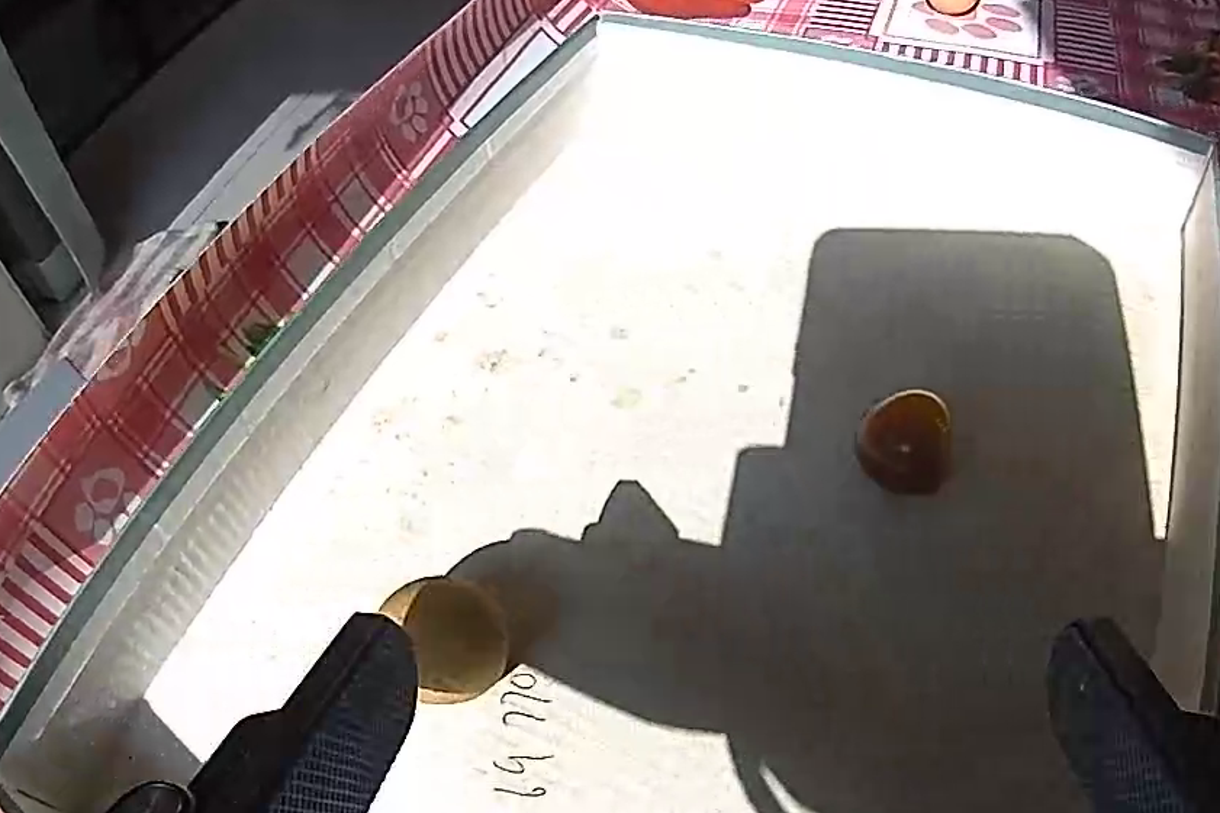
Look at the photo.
From the middle of the image, which direction, right or left, should a sideways sweep go so that it meets the brown fruit at [910, 431] on its way to the border? Answer: right
If I poke the right side of the dull yellow-green round fruit at [459, 634], as seen in the image, does it move closer to the brown fruit at [910, 431]? Answer: no
